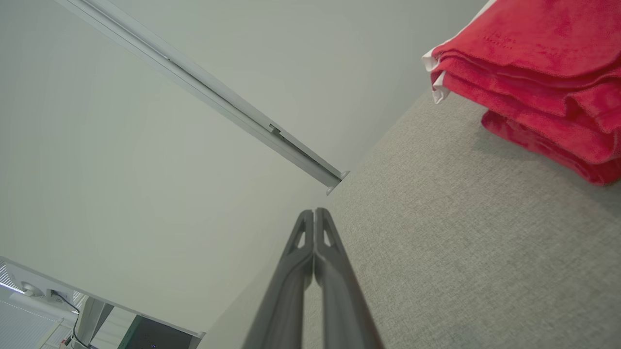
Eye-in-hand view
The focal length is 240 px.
As far as I can tell, point (223, 84) is 62.0 cm from the camera.
Looking at point (434, 325) and point (369, 281), the one further back is point (369, 281).
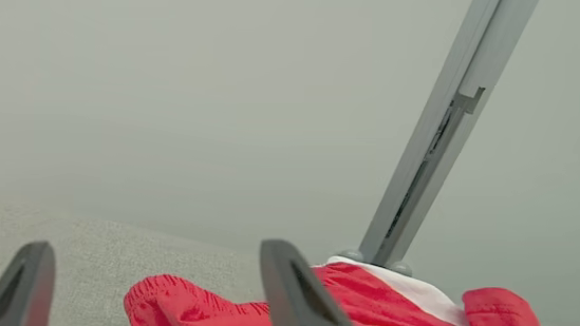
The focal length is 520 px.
As far as I can tell, point (201, 175) is 72.9 cm from the camera.
Looking at point (64, 281) and point (357, 87), the one further back is point (357, 87).
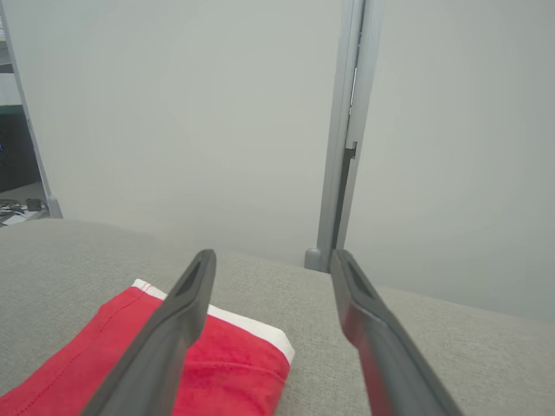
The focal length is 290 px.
As far as I can tell, point (353, 182) is 63.0 cm from the camera.
Looking at point (51, 344) and point (498, 105), the one further back is point (498, 105).
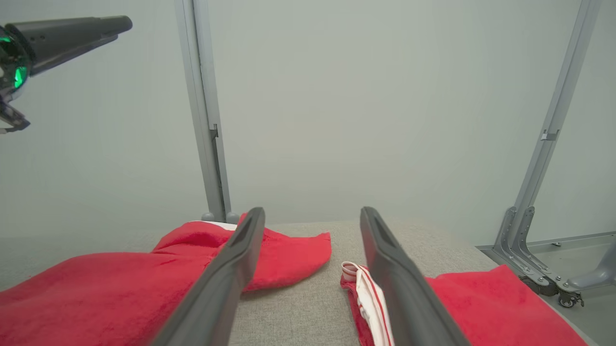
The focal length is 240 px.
As far as I can tell, point (392, 274) is 7.3 cm from the camera.
Looking at point (227, 166) and point (489, 283), the one further back is point (227, 166).
